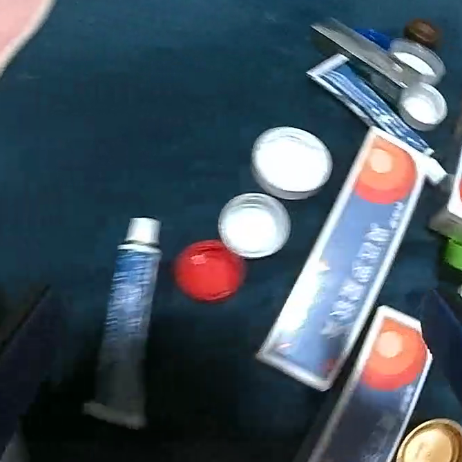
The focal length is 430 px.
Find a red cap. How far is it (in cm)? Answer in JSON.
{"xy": [209, 271], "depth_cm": 18.6}
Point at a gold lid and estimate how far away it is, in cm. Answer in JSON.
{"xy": [431, 455], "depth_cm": 14.9}
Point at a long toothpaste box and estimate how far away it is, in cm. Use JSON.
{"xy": [354, 426], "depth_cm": 14.8}
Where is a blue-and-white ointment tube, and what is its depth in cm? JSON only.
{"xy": [128, 315], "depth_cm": 17.4}
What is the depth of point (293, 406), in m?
0.163
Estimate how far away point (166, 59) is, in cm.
25.2
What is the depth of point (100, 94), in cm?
23.5
